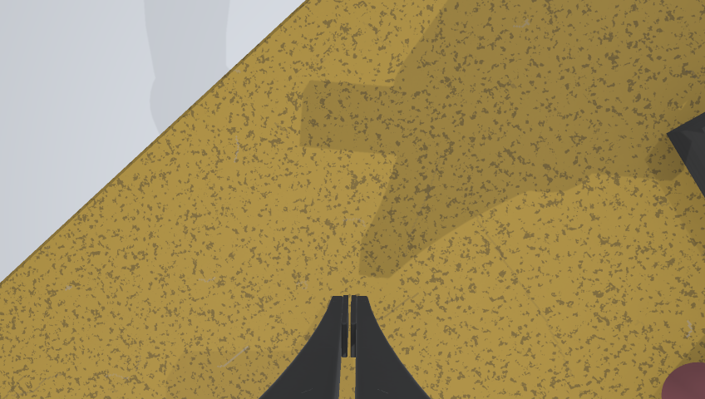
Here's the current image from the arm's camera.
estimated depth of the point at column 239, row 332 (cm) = 17.7
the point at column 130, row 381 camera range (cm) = 18.4
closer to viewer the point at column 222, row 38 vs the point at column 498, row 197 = point at column 498, row 197
